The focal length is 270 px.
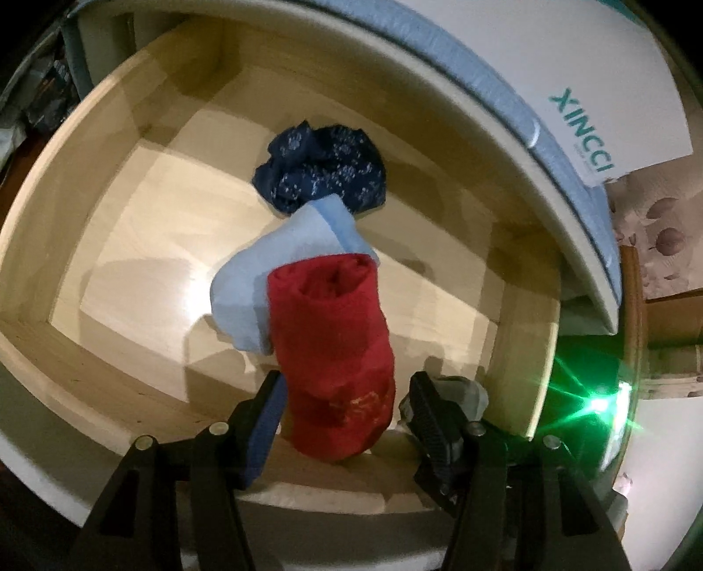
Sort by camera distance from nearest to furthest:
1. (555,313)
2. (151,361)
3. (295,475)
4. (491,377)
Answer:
1. (295,475)
2. (151,361)
3. (555,313)
4. (491,377)

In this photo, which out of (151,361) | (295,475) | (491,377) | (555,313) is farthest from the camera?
(491,377)

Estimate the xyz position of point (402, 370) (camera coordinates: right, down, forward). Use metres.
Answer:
(0.045, 0.056, 0.213)

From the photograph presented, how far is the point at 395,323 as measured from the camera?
0.213 metres

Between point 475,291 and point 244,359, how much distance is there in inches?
8.75

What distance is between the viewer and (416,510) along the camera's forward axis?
0.419 ft

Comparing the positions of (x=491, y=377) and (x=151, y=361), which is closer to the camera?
(x=151, y=361)

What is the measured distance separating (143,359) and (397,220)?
0.223 metres

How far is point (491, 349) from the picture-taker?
0.262 meters

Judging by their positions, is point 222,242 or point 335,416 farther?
point 222,242

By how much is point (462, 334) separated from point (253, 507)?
8.83 inches

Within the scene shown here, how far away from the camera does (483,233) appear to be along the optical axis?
10.54 inches

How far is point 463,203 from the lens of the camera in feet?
0.848

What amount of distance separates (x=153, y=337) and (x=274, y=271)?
101 millimetres

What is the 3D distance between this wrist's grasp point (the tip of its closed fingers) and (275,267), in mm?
65

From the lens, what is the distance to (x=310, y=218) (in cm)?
14.4

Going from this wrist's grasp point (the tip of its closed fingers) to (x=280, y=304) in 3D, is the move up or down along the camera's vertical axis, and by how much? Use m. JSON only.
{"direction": "up", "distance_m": 0.034}

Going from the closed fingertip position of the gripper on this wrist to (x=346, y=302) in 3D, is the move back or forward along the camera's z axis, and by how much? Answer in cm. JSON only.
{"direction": "back", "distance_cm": 3.4}

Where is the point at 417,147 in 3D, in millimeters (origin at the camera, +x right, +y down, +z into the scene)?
(71, -156, 235)

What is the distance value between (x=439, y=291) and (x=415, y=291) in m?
0.028

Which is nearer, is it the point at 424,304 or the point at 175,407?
the point at 175,407

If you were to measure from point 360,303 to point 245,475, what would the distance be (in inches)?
2.77

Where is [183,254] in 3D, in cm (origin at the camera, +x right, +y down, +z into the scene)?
(-10.8, -3.2, 15.3)

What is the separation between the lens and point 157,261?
0.477 ft

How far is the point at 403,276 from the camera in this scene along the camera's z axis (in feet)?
0.718

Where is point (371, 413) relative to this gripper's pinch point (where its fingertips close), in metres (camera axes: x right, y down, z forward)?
(0.013, 0.024, 0.003)

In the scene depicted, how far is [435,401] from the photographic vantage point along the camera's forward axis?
3.62 inches
